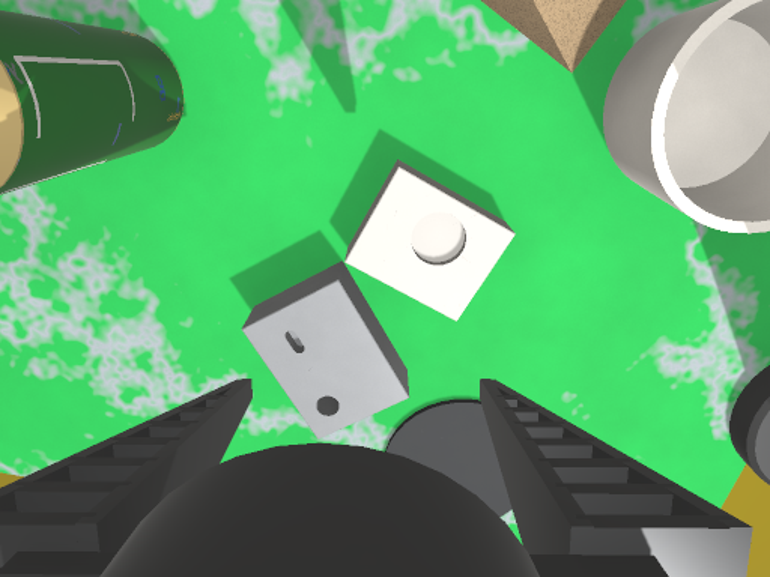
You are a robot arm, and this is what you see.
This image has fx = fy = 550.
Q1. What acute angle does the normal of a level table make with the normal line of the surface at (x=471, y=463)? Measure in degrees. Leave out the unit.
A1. 0

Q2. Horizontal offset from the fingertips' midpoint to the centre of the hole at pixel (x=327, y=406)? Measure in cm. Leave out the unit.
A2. 7.5

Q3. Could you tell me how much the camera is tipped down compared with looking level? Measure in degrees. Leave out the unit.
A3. 69

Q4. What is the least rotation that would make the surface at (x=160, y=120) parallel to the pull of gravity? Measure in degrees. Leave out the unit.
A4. 0

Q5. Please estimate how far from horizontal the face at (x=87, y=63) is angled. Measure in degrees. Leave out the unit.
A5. 90

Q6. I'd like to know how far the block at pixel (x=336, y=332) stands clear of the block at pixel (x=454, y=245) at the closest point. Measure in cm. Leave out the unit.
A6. 0.8

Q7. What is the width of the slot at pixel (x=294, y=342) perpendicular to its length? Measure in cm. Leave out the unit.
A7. 0.6

